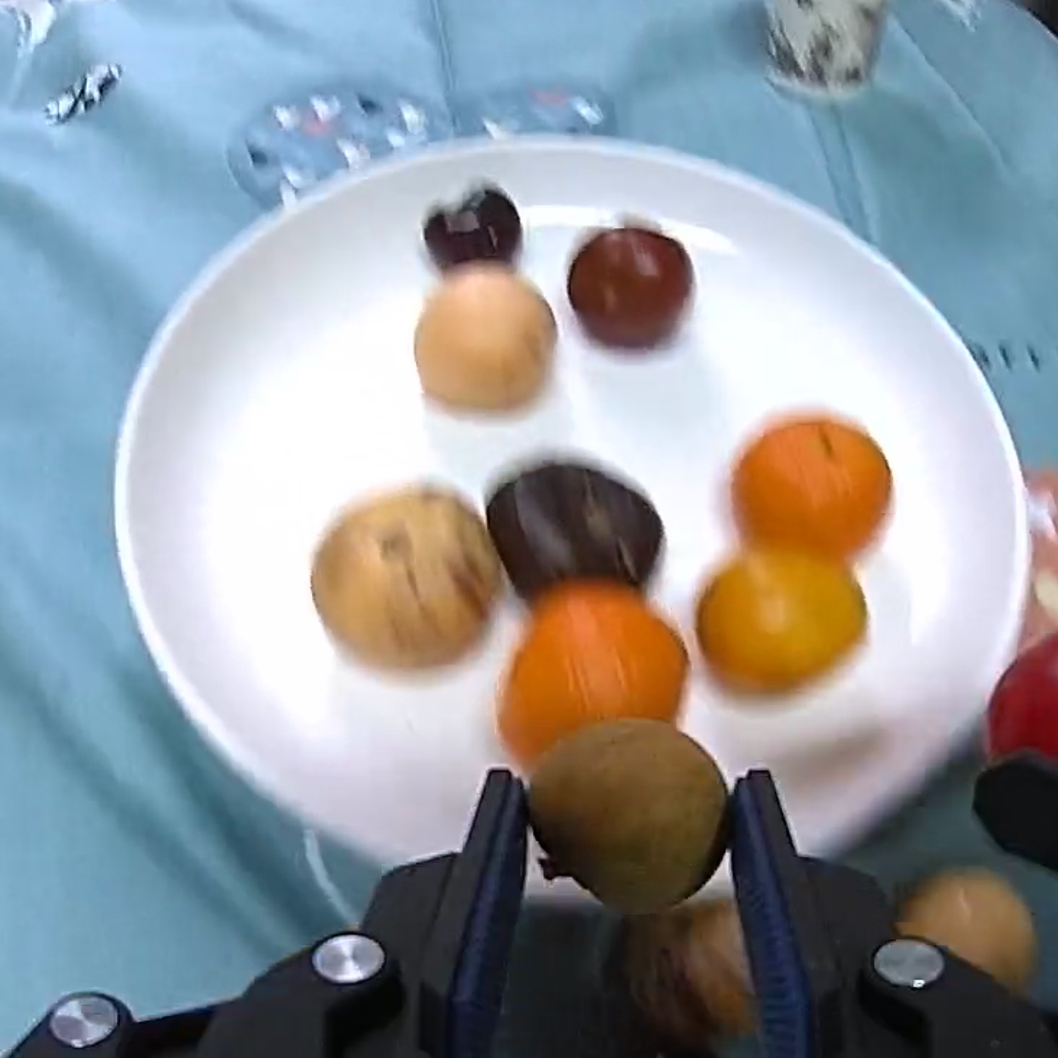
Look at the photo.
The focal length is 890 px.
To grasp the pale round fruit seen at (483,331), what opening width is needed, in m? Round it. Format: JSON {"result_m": 0.04}
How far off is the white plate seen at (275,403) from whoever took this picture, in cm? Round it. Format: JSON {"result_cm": 25}
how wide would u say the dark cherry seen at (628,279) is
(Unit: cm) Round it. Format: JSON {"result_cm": 4}
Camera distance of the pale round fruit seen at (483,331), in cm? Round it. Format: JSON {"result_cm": 24}
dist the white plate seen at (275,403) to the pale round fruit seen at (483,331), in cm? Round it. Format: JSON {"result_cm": 7}
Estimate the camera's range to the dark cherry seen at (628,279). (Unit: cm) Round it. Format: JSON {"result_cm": 26}
